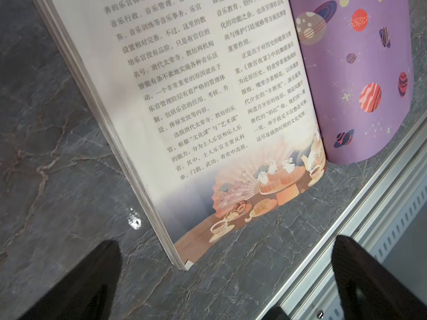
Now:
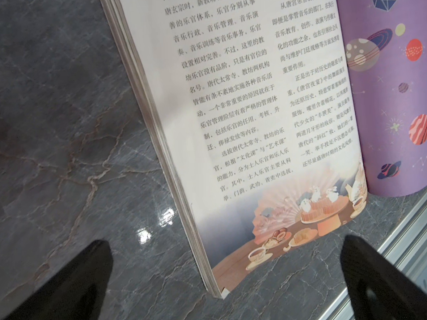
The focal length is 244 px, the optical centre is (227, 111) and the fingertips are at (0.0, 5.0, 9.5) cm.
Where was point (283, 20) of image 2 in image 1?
out of view
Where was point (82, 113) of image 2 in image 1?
[22, 105]
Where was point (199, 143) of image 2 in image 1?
[149, 127]
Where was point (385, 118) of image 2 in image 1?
[336, 89]
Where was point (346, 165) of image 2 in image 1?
[300, 137]
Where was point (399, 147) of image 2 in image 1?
[351, 116]
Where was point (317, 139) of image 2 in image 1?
[269, 114]
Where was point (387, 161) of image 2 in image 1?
[341, 130]
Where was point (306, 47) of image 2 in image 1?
[250, 24]
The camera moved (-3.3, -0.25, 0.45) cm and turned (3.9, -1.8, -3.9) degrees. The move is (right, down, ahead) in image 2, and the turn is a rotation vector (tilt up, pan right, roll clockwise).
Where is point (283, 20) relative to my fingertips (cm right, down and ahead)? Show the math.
Same point in image 1: out of view, so can't triangulate
Depth ~ 18.9 cm
Right of the camera ~ 4.3 cm
Down from the camera ~ -6.7 cm
From the fingertips = (right, down, depth) - fingertips = (4.3, -6.7, 18.9) - (0.0, 5.0, 9.5) = (4.3, -11.7, 9.4) cm
Would the fingertips close on that exact spot? no
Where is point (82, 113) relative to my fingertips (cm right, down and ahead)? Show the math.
Same point in image 1: (22, 105)
Lens distortion: small
Corrected for the turn = (22, 105) rotated by (-3.9, 1.8, 3.9) degrees = (35, 108)
Parallax in x = 35 - 82 = -47 px
Pixels from centre = 35 - 227 = -192 px
Depth = (focal length * move right - pixels from centre * move ahead) / parallax = (244 * (-3.3) - (-192) * 0.45) / (-47) = (-805.2 - (-86.4)) / (-47) = -718.8 / (-47) = 15.3 cm
Right of the camera = (x - centre x) * depth / focal length = (82 - 227) * 15.3 / 244 = -9.1 cm
Down from the camera = (y - centre y) * depth / focal length = (113 - 111) * 15.3 / 244 = 0.1 cm
From the fingertips = (right, down, depth) - fingertips = (-9.1, 0.1, 15.3) - (0.0, 5.0, 9.5) = (-9.1, -4.9, 5.8) cm
Would the fingertips close on that exact spot? no
